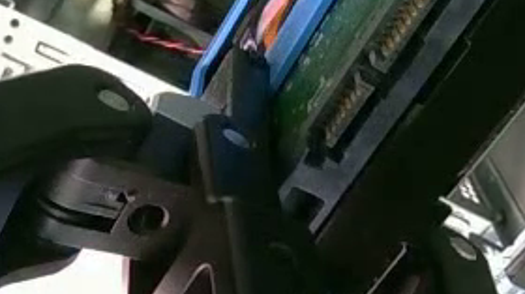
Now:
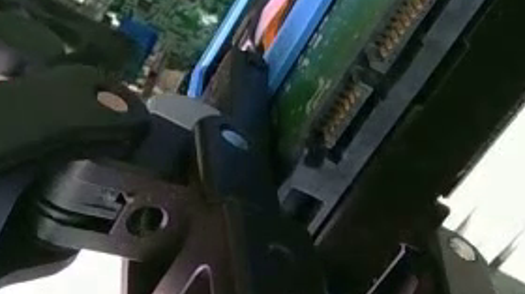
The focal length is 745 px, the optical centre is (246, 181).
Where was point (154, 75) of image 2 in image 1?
hidden
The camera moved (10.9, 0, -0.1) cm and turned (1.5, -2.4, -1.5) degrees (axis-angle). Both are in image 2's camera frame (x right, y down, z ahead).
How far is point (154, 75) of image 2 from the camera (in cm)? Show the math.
Match in image 1: hidden, so can't triangulate
Depth ≈ 41.6 cm
